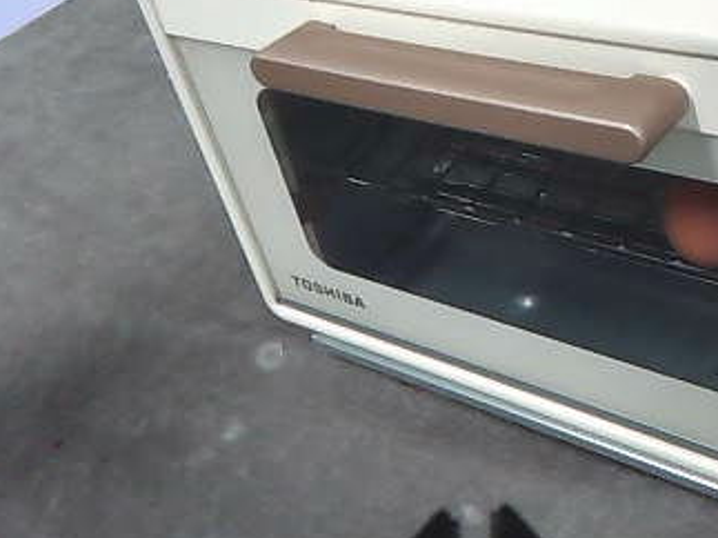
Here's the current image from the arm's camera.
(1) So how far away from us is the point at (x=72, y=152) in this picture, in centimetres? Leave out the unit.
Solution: 69.2
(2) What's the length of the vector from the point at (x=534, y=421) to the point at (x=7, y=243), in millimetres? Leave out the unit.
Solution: 365
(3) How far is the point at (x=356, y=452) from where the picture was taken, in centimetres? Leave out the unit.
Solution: 43.5
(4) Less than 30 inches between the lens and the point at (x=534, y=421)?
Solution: Yes.
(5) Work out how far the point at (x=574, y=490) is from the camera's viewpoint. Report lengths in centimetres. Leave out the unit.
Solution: 39.2
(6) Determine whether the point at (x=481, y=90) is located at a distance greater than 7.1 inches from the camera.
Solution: Yes.
